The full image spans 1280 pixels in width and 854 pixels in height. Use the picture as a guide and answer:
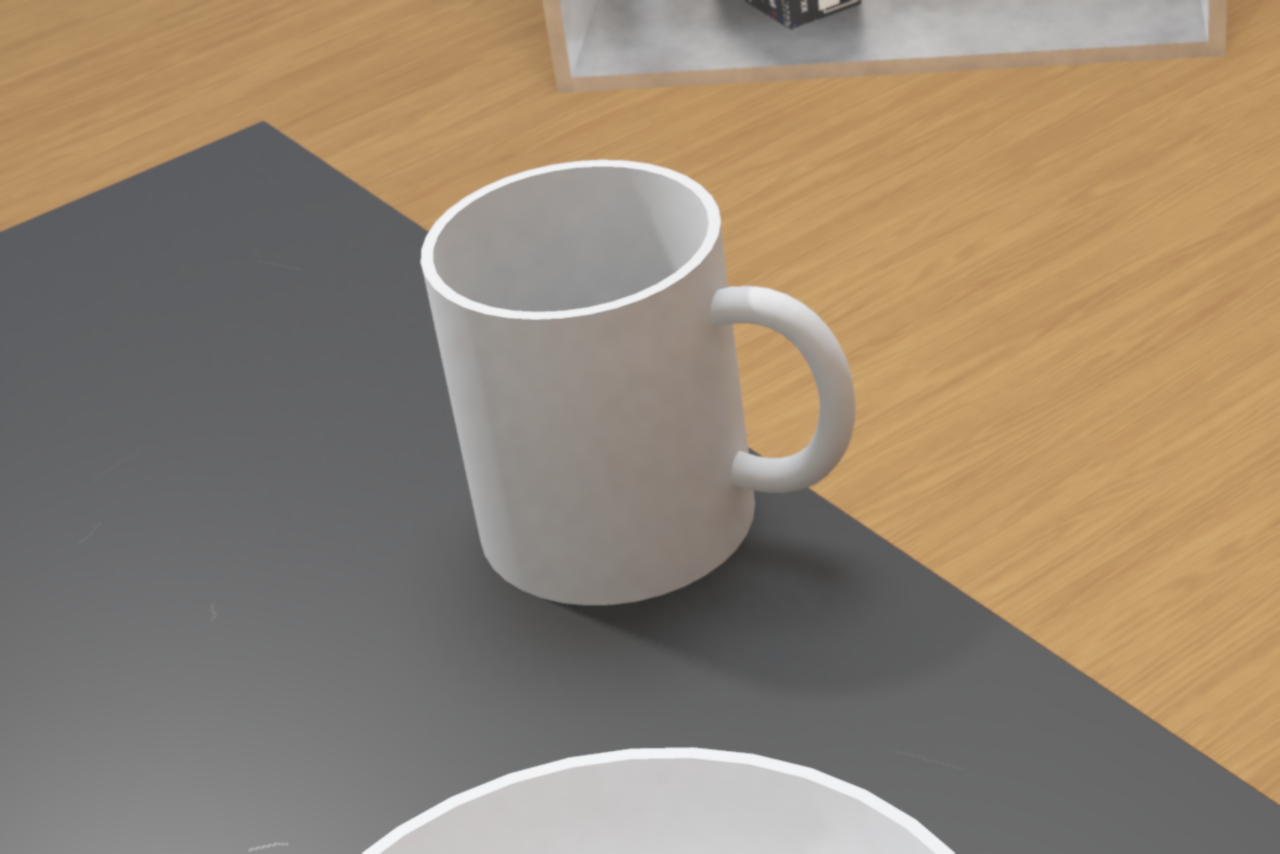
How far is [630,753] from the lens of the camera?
1.716ft

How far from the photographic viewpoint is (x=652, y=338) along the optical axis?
602mm

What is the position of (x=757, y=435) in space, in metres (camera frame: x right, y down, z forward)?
(0.096, 0.007, 1.875)

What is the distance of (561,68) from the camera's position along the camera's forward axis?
2.402 meters

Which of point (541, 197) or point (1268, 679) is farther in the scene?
point (1268, 679)

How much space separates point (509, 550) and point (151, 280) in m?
0.244

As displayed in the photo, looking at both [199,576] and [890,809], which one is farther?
[199,576]

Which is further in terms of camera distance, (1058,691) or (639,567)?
(639,567)

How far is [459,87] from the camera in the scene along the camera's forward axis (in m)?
2.461

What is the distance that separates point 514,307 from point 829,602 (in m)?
0.129

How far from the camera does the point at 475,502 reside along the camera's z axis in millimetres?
659

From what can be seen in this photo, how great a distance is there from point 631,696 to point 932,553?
1.131 meters

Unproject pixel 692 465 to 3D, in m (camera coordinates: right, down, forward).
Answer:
(0.015, 0.011, 0.631)

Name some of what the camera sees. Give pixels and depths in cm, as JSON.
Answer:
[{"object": "mug", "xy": [613, 388], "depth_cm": 60.6}]

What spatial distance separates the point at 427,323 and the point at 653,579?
0.176m

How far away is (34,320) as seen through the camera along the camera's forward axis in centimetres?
81.7

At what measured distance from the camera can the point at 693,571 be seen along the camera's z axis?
650 mm

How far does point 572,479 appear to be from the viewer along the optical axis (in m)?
0.623
